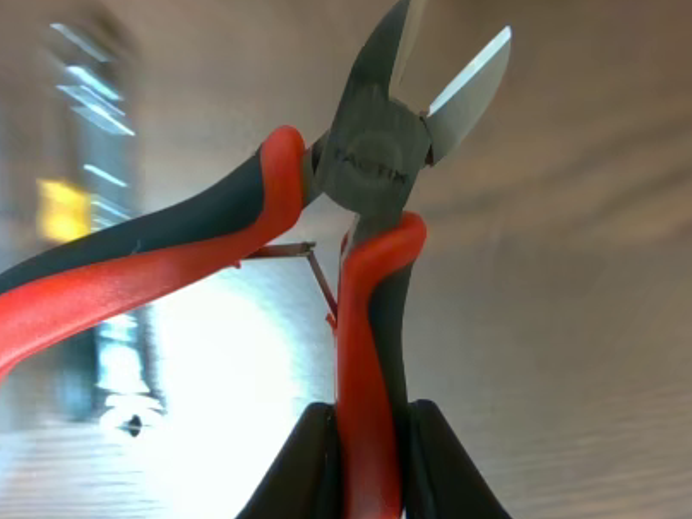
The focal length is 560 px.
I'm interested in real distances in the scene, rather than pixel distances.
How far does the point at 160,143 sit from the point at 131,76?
2.7 cm

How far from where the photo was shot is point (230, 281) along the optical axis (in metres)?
0.24

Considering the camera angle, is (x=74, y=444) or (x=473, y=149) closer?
(x=473, y=149)

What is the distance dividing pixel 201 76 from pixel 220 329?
10.8 centimetres

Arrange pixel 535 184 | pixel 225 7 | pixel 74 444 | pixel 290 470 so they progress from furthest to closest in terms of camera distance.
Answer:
1. pixel 74 444
2. pixel 535 184
3. pixel 225 7
4. pixel 290 470

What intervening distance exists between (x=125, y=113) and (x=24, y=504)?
197mm

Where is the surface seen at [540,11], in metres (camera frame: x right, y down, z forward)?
(0.076, -0.097, 0.210)

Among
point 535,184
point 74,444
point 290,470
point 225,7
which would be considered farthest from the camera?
point 74,444

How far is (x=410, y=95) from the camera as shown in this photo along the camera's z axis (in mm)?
219

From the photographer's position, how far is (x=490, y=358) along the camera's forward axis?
25.5cm

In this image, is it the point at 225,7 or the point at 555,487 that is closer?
the point at 225,7

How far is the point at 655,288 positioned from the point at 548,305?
0.05 m

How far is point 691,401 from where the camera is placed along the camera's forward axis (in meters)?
0.26

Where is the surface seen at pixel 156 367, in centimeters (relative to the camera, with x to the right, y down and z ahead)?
(-8.5, 4.9, 25.4)

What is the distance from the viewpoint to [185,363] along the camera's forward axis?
9.98 inches

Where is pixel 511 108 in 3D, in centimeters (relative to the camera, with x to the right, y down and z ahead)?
(6.7, -6.1, 22.1)

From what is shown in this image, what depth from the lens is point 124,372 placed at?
25.5 centimetres

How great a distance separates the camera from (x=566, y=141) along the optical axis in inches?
8.87

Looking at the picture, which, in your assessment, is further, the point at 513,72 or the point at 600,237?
the point at 600,237

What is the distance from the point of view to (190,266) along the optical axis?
9.2 centimetres

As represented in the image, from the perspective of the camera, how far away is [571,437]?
268 mm

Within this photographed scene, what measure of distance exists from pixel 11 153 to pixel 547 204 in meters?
0.22

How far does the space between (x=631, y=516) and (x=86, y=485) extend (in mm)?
272
